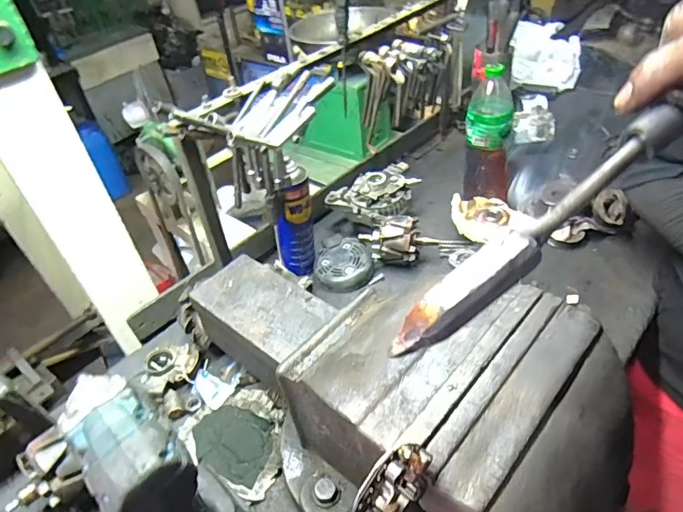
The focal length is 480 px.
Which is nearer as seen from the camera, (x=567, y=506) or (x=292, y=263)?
(x=567, y=506)

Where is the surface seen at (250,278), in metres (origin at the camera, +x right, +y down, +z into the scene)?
(-0.122, 0.030, 0.642)

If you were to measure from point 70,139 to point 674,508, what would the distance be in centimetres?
110.7

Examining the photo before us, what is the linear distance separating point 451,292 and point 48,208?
27.31 inches

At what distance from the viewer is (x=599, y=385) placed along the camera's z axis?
355 millimetres

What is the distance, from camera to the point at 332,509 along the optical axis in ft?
1.695

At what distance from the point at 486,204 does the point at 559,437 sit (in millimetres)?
618

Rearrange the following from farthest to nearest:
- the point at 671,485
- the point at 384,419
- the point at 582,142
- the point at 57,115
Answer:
the point at 582,142, the point at 671,485, the point at 57,115, the point at 384,419

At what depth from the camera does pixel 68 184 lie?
72.5 centimetres

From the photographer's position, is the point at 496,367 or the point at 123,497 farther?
the point at 496,367

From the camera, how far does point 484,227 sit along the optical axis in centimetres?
84.5

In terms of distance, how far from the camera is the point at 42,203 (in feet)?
2.323

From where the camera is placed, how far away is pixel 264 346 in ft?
1.815

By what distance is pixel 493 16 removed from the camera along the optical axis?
1067 mm

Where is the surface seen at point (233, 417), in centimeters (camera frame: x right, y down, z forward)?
(-14.8, 22.1, 64.8)

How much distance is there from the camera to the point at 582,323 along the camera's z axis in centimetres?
38.4

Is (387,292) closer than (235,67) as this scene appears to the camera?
Yes

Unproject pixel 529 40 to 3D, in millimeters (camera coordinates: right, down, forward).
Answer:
(494, -564, 1261)

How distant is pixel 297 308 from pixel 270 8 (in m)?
1.300

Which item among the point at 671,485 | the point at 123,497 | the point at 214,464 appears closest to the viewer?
the point at 123,497

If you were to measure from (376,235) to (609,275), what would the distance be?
15.27 inches

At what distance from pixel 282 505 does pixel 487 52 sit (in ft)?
3.294

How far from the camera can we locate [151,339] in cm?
78.4
